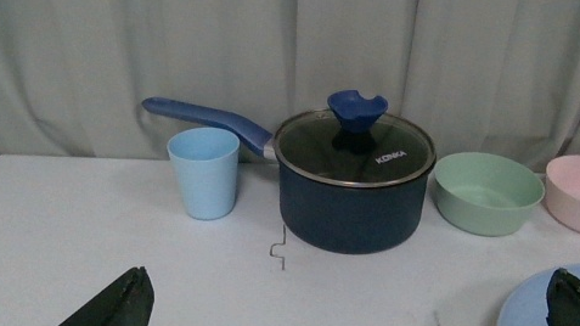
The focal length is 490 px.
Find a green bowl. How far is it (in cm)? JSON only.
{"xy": [485, 194], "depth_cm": 59.2}
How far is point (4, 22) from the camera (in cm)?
53.5
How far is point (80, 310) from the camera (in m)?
0.084
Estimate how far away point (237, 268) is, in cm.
48.1
